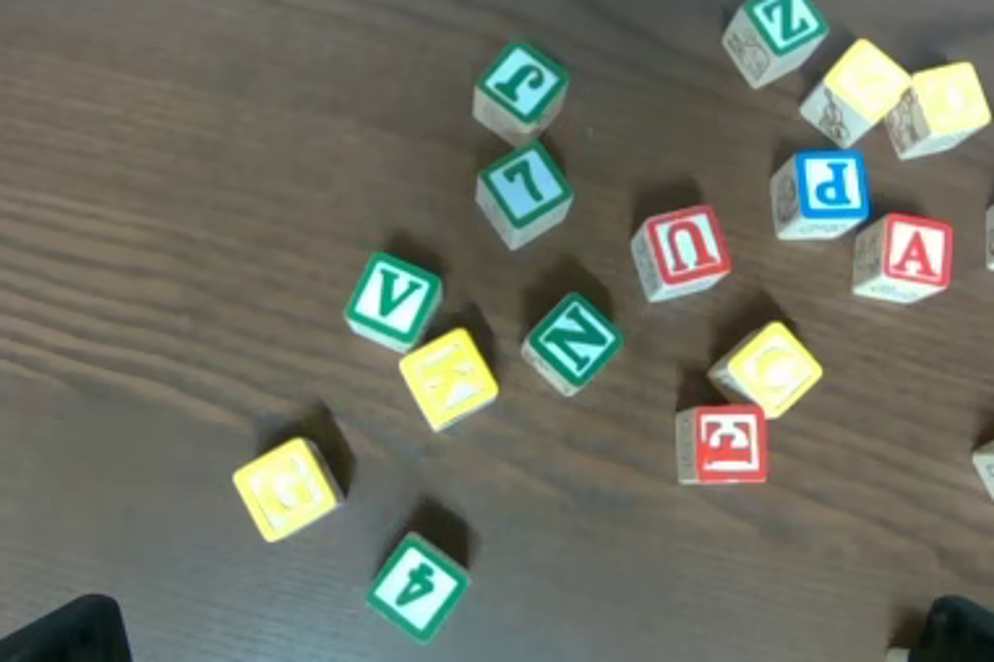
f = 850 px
Carrying the yellow cube seen at <447, 376> to the pale yellow-faced cube seen at <854, 97> means a horizontal move to the right in the frame.
In image terms, the vertical direction the yellow cube seen at <447, 376> must move to reach the pale yellow-faced cube seen at <854, 97> is up.
